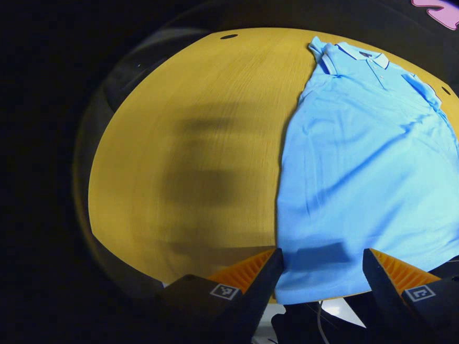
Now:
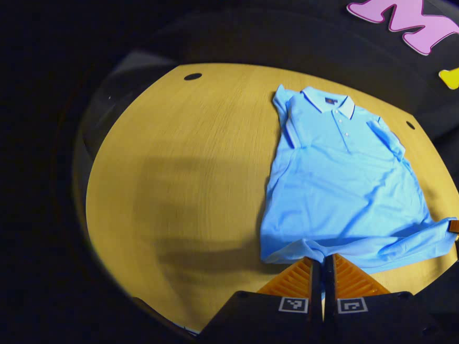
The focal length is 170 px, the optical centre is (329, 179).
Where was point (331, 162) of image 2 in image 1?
[367, 92]
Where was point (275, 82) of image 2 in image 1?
[309, 37]
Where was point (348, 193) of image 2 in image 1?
[385, 118]
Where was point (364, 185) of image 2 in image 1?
[401, 117]
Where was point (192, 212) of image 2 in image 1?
[214, 115]
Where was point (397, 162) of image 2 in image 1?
[434, 111]
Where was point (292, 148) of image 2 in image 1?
[327, 73]
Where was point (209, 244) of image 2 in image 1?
[223, 142]
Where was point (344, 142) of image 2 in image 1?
[380, 82]
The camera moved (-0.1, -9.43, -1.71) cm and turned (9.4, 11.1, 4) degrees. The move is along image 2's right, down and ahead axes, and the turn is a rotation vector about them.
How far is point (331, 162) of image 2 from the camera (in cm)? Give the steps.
In image 1: (367, 92)
Lens distortion: too large to triangulate
Depth by eye: about 29.9 cm
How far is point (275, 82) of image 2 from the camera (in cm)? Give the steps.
In image 1: (309, 37)
Lens distortion: too large to triangulate
Depth by eye: about 38.9 cm
